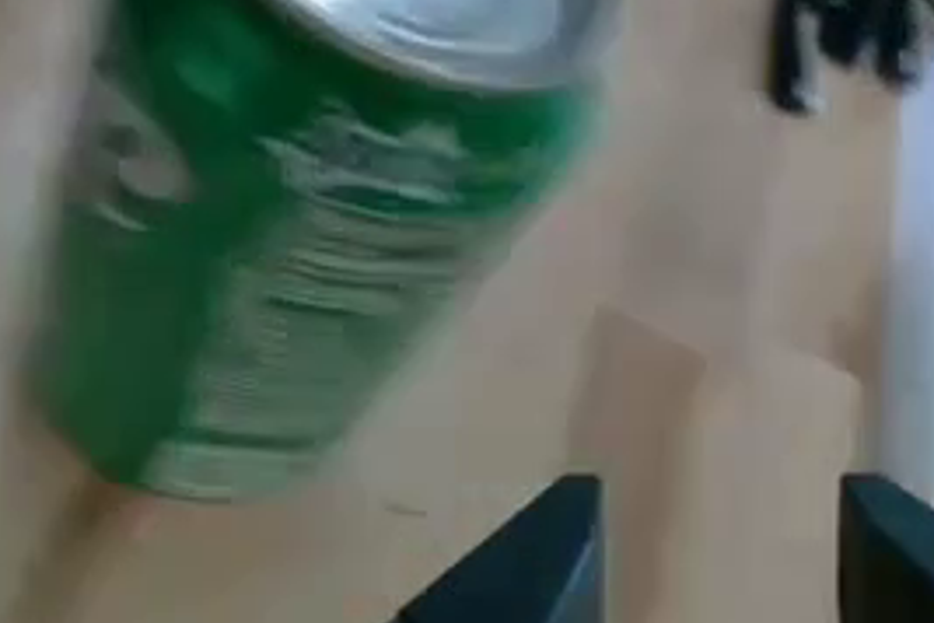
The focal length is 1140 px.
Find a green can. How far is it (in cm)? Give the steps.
Location: (316, 159)
Endpoints: (89, 86), (551, 185)
Apparent size = sqrt((551 - 89)**2 + (185 - 86)**2) = 472 px
Physical size ~ 5.7 cm
Distance from the camera = focal length * physical size / apparent size = 1140 * 5.7 / 472 = 13.8 cm
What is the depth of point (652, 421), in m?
0.279
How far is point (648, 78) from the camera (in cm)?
34.3
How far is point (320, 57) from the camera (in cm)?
12.4
